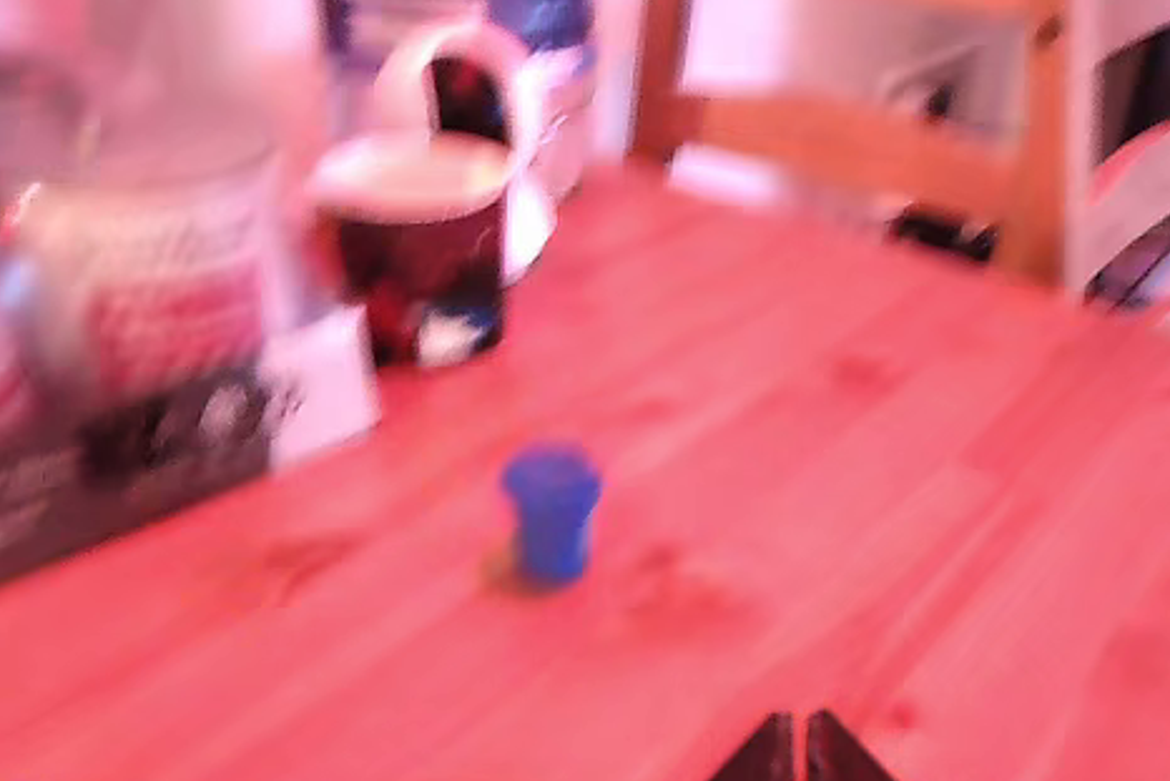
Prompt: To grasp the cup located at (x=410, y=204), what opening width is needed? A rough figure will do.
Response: I'd say 7 cm.

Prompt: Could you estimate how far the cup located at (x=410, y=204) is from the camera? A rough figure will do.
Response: I'd say 47 cm.

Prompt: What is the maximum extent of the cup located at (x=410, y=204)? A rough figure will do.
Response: It's about 11 cm long.

